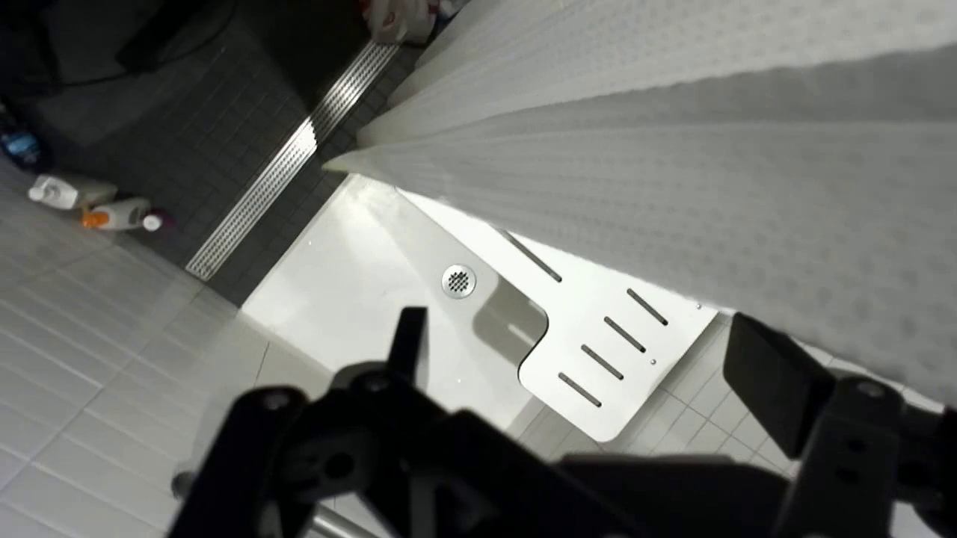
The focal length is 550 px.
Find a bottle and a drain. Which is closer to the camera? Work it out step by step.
Bottle: pixel (57, 191), depth ≈ 120.7 cm
Drain: pixel (460, 275), depth ≈ 169.6 cm
Compare the depths: 120.7 < 169.6
Closer: bottle
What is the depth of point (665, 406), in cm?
139.0
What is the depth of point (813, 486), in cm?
8.0
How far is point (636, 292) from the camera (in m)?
1.355
